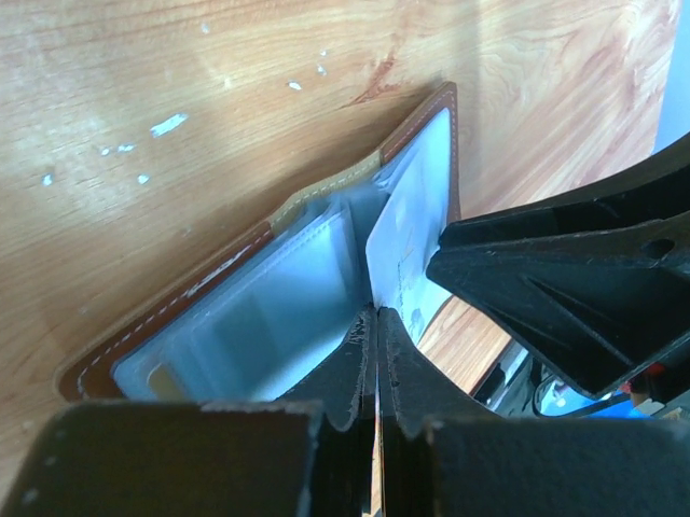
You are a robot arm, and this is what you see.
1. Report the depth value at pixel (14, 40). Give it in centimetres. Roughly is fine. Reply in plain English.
Pixel (14, 40) is at a depth of 8 cm.
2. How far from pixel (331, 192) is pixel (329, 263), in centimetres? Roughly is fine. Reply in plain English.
In the real scene, pixel (329, 263) and pixel (331, 192) are separated by 2 cm, point to point.
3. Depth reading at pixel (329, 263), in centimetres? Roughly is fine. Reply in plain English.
The distance from the camera to pixel (329, 263) is 14 cm.
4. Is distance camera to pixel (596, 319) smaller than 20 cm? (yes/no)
Yes.
